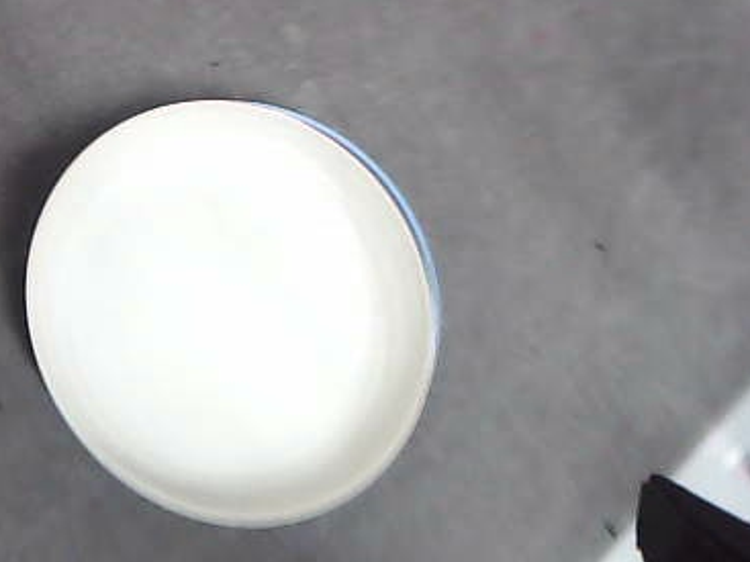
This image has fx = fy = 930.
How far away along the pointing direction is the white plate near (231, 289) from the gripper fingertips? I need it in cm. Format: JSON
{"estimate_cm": 31.7}

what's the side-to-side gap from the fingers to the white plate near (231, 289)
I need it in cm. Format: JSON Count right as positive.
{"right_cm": -3.4}

